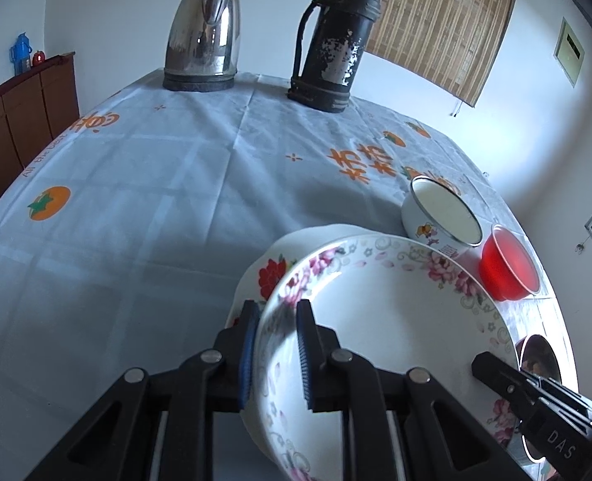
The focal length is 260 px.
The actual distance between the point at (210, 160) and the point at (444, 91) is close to 2.072m.
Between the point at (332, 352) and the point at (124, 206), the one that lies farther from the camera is the point at (124, 206).
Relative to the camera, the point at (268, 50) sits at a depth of 1.340m.
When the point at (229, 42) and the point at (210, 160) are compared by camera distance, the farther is the point at (229, 42).
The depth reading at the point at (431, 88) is 1.489m.
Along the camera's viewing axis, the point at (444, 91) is 1.489m out.
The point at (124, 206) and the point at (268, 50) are 1.686m apart.
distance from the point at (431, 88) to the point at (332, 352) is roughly 2.127m
